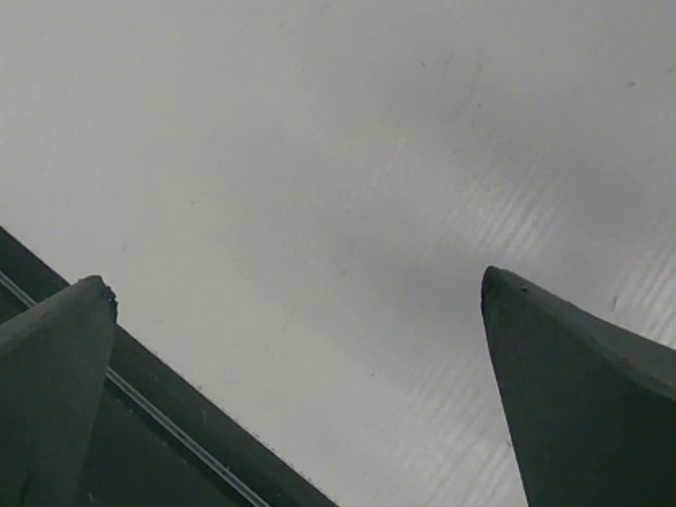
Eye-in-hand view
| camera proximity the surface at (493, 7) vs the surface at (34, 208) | the surface at (493, 7) |
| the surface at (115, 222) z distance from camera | 39.2 centimetres |
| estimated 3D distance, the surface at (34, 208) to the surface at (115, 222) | 6.9 centimetres |
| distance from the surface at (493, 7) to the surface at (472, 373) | 18.2 centimetres |
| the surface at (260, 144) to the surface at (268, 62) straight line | 4.7 centimetres |
